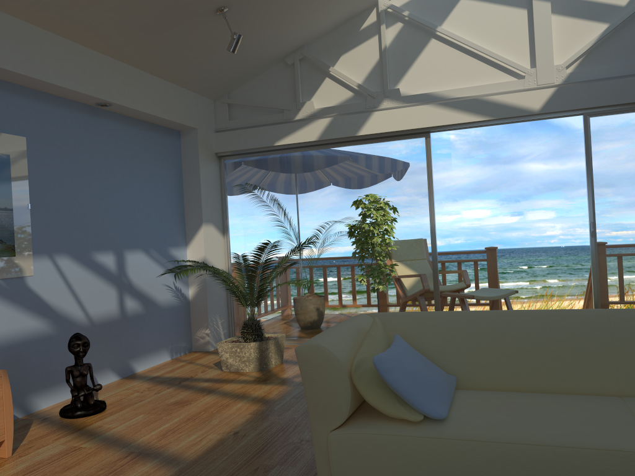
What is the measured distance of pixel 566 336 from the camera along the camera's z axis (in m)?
2.43

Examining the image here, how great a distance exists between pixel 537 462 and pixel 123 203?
3.82 m

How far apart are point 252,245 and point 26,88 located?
260cm

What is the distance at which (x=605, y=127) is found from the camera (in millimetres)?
4541

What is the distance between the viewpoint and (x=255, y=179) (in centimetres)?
568

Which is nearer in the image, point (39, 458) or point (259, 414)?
point (39, 458)

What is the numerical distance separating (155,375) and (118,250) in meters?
1.08

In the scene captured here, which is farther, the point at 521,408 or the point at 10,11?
the point at 10,11

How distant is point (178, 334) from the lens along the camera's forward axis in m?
5.27

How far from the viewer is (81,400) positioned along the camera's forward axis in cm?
391

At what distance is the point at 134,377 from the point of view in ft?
14.8

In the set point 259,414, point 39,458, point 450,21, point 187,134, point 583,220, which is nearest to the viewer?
point 39,458

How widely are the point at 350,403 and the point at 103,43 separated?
10.9 ft

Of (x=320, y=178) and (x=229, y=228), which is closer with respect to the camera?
(x=320, y=178)

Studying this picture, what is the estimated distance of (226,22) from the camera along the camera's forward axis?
14.6 feet

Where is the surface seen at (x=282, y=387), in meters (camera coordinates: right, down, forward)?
(-0.25, 1.07, 3.95)

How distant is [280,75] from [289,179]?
3.45 ft

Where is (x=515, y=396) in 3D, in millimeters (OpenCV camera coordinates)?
(821, 657, 2279)

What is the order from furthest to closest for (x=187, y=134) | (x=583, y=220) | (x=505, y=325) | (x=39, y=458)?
(x=583, y=220) → (x=187, y=134) → (x=39, y=458) → (x=505, y=325)

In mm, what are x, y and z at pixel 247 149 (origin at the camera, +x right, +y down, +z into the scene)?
(-715, -904, 5589)

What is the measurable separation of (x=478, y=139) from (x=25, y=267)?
9396mm

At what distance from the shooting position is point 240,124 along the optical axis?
222 inches

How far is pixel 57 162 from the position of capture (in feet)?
13.0
